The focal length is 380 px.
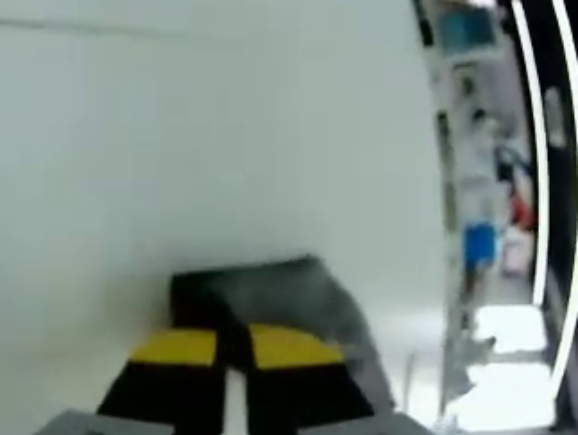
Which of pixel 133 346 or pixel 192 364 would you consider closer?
pixel 192 364

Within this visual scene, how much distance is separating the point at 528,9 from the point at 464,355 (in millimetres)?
5217

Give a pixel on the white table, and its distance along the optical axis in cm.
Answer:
(38, 104), 8.4 cm

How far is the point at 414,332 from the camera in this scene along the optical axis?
59.9 centimetres

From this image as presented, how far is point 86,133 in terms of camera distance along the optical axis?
0.325ft

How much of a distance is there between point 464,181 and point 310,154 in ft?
7.896

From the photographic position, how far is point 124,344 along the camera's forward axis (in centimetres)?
11.1

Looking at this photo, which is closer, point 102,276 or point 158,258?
point 102,276

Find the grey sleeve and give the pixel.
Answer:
(262, 292)

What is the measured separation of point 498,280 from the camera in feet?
16.844

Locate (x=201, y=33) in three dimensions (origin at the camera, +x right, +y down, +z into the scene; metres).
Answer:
(-0.036, -0.078, 0.145)

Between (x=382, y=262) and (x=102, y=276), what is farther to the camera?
(x=382, y=262)

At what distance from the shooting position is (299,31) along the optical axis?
23.2 centimetres

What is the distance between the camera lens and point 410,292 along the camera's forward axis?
0.544 metres

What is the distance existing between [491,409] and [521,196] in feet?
10.515

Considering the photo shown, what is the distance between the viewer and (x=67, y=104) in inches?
3.63

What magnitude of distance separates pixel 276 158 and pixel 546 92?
660.0 centimetres

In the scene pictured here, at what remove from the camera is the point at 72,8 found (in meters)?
0.090

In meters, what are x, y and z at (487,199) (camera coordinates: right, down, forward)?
(1.338, -0.077, 2.311)
